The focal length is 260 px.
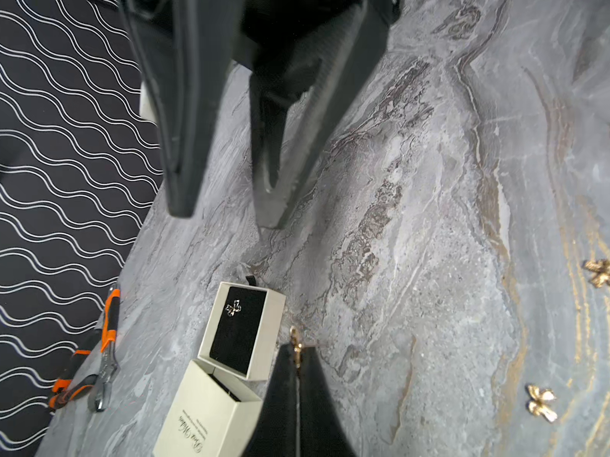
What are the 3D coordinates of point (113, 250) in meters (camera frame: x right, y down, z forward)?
(-0.405, 0.042, 0.535)

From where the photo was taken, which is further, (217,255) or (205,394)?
(217,255)

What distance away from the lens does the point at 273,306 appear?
0.260 meters

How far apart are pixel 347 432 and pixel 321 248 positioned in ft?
0.476

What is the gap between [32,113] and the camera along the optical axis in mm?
437

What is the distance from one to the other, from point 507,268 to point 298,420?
0.184m

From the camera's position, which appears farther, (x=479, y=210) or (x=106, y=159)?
(x=106, y=159)

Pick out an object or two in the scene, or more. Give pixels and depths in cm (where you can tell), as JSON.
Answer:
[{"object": "cream sleeve", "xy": [209, 411], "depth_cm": 22.9}, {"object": "black-lined drawer", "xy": [241, 332], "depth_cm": 26.3}, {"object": "small gold earring", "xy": [295, 340]}]

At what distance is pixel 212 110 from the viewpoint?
0.212 feet

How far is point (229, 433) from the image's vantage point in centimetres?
21.4

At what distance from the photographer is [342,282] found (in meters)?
0.247

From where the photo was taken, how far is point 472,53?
0.267m

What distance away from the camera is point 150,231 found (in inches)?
20.89

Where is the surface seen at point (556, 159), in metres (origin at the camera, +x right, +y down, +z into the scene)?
(0.189, -0.049, 0.193)

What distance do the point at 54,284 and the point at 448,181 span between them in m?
0.646

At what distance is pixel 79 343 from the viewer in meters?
0.492

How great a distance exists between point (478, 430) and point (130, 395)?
1.308ft

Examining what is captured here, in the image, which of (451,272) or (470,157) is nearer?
(451,272)
